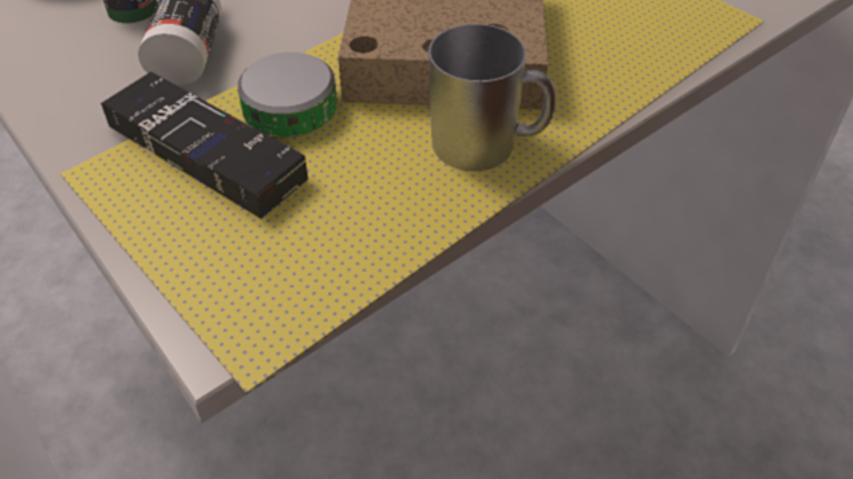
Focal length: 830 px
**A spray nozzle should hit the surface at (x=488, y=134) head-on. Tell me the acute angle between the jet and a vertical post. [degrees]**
88 deg

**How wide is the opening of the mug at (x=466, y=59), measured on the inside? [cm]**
7 centimetres

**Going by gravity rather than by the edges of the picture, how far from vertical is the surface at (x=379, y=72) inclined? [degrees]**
0 deg

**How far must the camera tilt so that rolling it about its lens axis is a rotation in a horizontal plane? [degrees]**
41 deg

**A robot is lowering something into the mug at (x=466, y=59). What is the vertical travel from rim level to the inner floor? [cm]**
9 centimetres

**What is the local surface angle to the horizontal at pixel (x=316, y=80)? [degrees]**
0 deg

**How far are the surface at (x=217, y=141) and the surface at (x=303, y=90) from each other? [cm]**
9 centimetres

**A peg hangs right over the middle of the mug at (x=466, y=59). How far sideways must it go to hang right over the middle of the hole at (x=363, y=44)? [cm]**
12 centimetres

